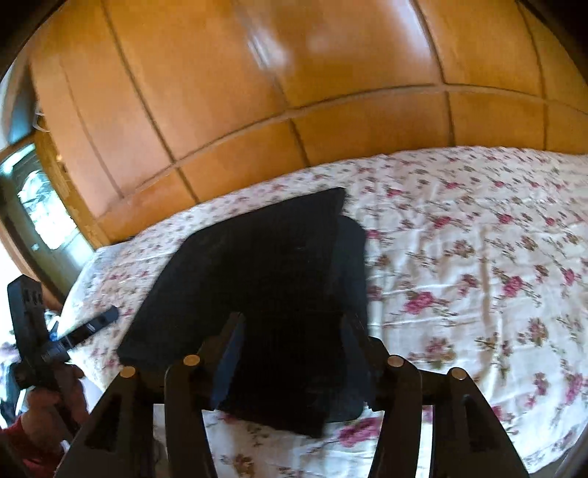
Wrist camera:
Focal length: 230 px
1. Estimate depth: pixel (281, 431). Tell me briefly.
Approximately 0.128 m.
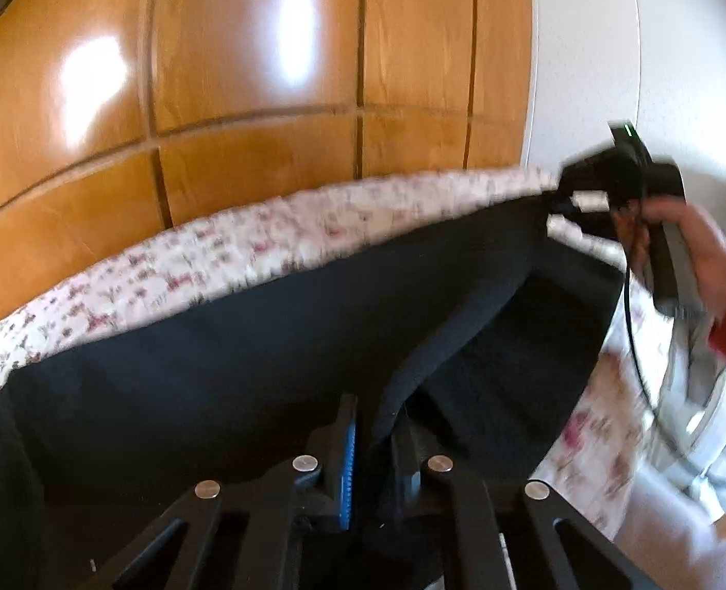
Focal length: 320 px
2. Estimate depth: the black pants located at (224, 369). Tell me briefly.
Approximately 0.174 m.
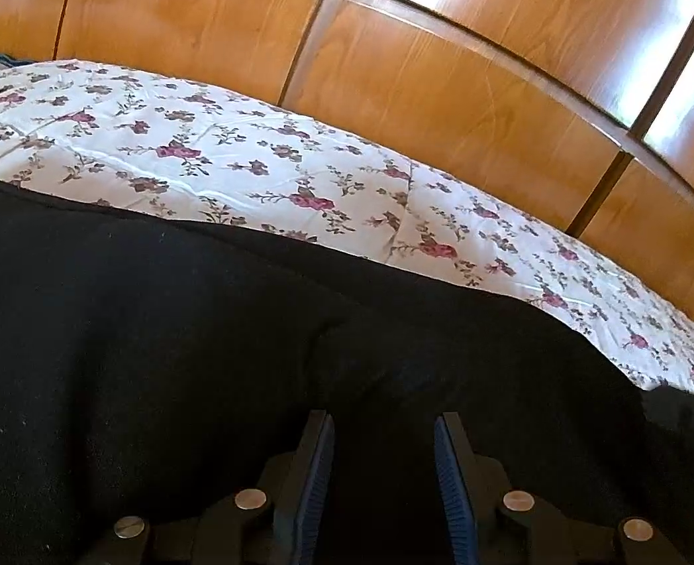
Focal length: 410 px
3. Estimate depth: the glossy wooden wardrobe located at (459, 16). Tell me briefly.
Approximately 0.351 m.
